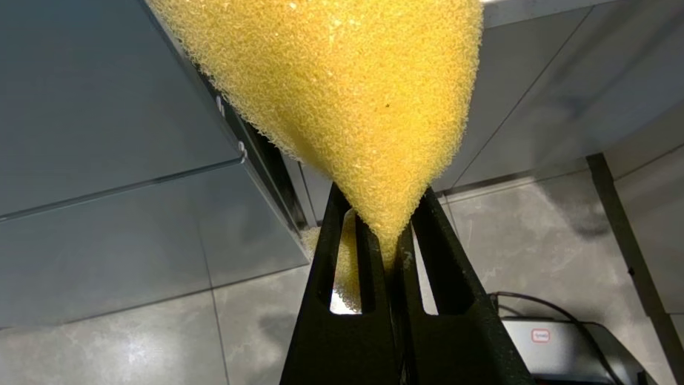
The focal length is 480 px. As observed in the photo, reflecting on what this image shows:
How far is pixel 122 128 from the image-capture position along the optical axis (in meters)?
0.311

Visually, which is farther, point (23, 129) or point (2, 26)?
point (23, 129)

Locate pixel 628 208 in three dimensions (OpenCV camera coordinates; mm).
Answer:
(621, 34, 1034)

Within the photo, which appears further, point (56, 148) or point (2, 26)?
point (56, 148)

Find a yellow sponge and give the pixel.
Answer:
(331, 46)

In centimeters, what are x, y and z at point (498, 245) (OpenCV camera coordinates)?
(35.5, 12.1, 109.2)

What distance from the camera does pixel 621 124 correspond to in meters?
0.799

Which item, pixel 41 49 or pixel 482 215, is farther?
pixel 482 215

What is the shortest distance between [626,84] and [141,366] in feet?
3.491

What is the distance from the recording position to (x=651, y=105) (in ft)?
2.407

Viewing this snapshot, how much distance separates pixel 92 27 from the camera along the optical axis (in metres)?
0.217

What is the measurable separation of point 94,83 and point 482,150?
639mm

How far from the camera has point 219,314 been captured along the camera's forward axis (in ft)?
3.592

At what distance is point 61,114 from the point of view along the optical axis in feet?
0.924

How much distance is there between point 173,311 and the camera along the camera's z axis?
109.9 cm

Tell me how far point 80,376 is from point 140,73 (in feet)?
3.409

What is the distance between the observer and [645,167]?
94.6 centimetres

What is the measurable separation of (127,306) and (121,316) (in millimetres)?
61
